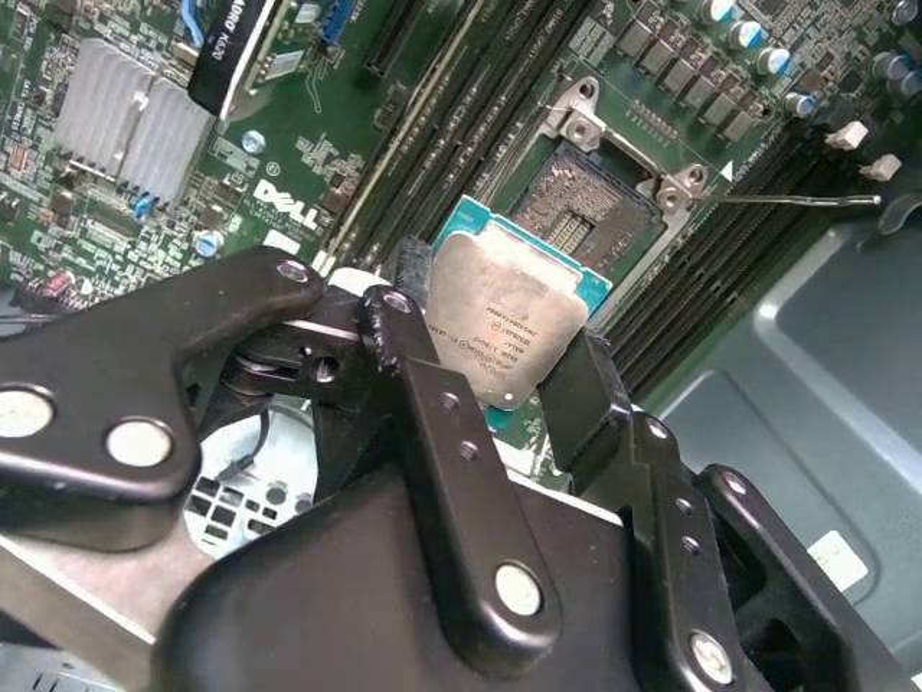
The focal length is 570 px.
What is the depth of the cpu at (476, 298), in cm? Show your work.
Actual size ~ 4.2 cm
Opposite edges: (431, 265), (558, 360)
Size in pixels = sqrt((558 - 431)**2 + (360 - 265)**2) = 159 px
Distance from the camera = focal length * actual size / size in pixels = 570 * 4.2 / 159 = 15.1 cm
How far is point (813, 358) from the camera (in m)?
0.220
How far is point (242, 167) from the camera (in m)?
0.218
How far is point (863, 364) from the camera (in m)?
0.201
